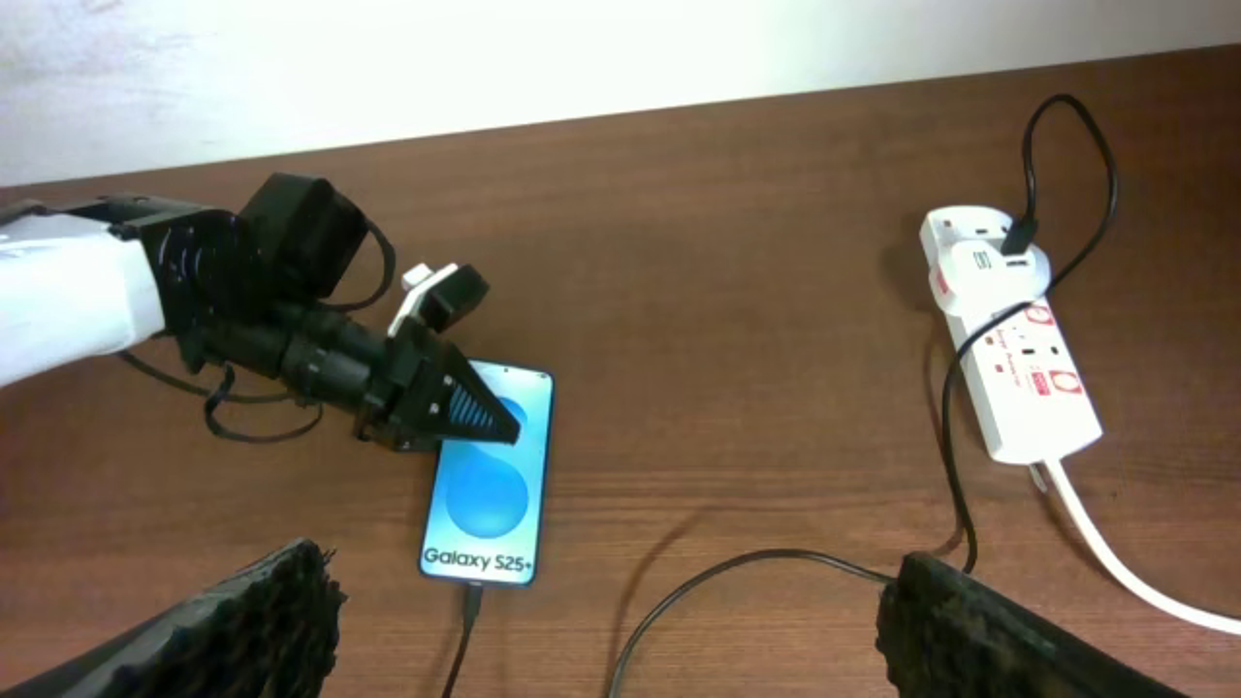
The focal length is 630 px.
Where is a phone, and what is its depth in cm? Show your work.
Position in the image: (485, 516)
Endpoints: (475, 581), (510, 367)
Apparent span = sqrt((510 - 475)**2 + (581 - 367)**2) = 217 px
Real span ~ 15.2 cm
Distance from the camera = focal length * real span / apparent span = 630 * 15.2 / 217 = 44.1 cm
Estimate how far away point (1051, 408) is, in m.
0.403
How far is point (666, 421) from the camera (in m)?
0.462
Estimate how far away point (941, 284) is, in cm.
44.3
